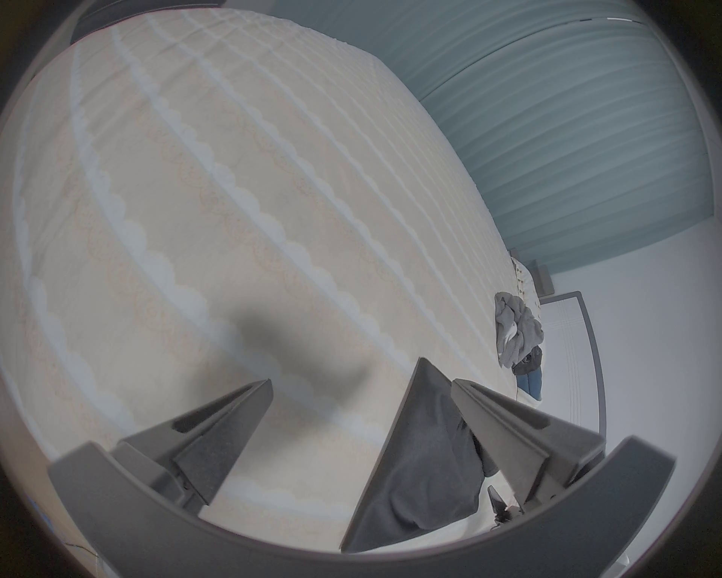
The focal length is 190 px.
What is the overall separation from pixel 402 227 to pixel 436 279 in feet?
0.301

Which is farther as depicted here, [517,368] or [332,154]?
[517,368]

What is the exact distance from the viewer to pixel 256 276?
0.401 ft

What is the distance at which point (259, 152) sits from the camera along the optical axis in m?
0.140

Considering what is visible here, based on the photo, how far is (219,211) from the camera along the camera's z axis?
0.367 feet

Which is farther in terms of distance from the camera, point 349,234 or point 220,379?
point 349,234

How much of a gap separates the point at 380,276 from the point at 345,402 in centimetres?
12.2

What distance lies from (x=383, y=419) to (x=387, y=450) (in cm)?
3.0

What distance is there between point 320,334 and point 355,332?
0.033 metres

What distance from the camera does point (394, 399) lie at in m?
0.173

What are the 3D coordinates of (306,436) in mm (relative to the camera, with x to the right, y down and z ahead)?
(-37, 101, 113)

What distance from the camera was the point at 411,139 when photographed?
0.396 metres

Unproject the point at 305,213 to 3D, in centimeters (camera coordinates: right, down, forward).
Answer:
(-4.6, -6.6, 15.9)

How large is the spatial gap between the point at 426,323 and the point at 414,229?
0.441 feet

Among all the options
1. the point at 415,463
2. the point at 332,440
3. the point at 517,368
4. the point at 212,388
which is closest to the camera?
the point at 212,388

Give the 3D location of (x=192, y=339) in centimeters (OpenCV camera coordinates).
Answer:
(-9.4, 2.8, 8.7)

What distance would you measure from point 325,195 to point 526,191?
1.583 metres

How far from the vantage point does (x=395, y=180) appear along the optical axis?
27.4 cm

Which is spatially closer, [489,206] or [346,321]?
[346,321]

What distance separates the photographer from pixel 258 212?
13.1cm

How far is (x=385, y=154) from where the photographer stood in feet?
0.919

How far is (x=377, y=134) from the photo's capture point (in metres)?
0.284

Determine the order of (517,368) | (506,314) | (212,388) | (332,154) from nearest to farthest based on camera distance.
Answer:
1. (212,388)
2. (332,154)
3. (506,314)
4. (517,368)
